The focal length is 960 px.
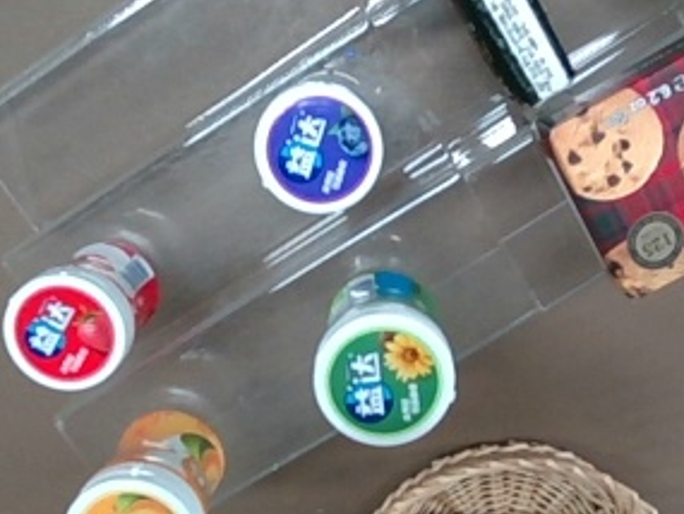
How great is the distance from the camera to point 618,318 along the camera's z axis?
0.59 m

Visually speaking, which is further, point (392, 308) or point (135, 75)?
point (135, 75)

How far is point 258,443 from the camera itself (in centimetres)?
58.0

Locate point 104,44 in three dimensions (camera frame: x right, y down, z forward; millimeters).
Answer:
(-135, -120, 565)

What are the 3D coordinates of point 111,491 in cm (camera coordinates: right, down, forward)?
(-9.7, 9.9, 40.1)

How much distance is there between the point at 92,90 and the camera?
22.48 inches

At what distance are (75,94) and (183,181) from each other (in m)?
0.08

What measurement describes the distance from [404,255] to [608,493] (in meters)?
0.20

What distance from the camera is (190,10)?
1.836 feet

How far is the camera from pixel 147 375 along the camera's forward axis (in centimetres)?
58.2

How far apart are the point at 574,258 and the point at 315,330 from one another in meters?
0.16

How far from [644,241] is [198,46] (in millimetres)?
292

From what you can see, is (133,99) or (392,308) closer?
(392,308)

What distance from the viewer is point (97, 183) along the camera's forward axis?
1.905ft

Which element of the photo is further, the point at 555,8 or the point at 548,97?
the point at 555,8

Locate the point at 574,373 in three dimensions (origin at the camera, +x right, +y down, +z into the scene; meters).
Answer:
(0.150, 0.075, 0.601)

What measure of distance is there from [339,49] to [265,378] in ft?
0.67

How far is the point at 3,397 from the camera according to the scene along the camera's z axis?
24.47 inches

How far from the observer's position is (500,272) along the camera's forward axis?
572mm

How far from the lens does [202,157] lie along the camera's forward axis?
1.879 feet

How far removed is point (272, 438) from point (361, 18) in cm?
25.5
